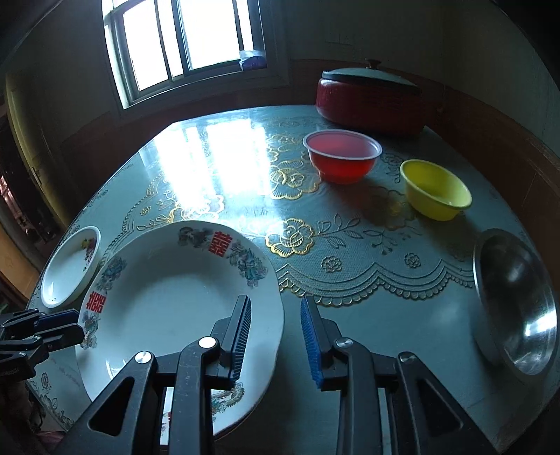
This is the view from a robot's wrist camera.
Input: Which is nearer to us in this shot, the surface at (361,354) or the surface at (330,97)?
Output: The surface at (361,354).
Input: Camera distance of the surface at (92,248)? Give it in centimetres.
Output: 25.4 cm.
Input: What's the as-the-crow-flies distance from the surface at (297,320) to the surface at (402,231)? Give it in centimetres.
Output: 16.8 cm.
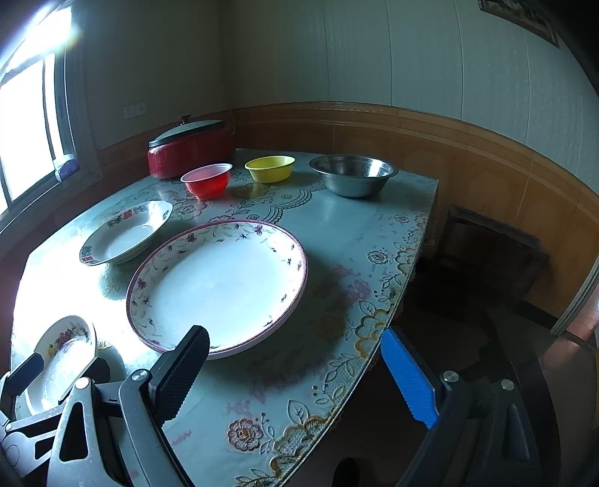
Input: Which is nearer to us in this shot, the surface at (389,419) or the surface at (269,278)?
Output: The surface at (269,278).
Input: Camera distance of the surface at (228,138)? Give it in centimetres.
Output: 68.3 cm.
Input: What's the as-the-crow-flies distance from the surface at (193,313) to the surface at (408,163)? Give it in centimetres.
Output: 126.0 cm.
